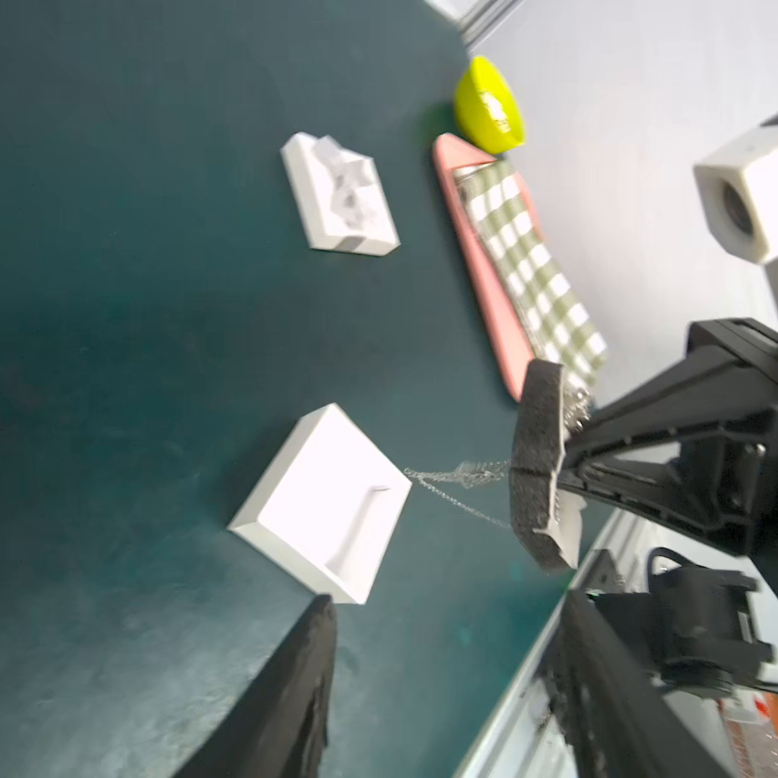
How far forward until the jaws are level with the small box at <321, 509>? 12.2 cm
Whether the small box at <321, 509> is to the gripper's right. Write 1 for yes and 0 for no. 0
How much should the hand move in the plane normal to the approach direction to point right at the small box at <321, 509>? left by 7.0 cm, down by 8.3 cm
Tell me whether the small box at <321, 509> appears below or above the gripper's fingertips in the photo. above
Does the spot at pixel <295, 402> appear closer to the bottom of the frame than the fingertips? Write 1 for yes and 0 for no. 0
